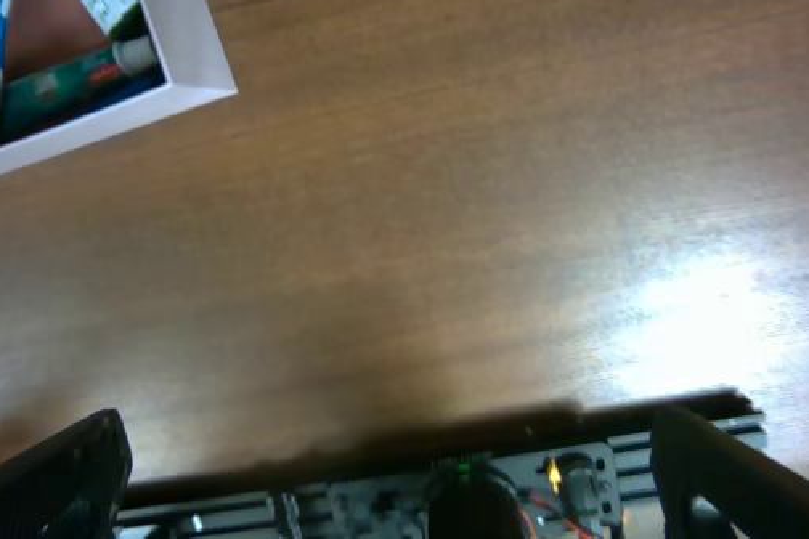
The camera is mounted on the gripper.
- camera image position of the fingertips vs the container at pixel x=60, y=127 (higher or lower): Lower.
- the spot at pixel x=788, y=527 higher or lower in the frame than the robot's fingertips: Lower.
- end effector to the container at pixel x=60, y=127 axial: 179mm.
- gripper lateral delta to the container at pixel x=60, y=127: Left by 155mm.
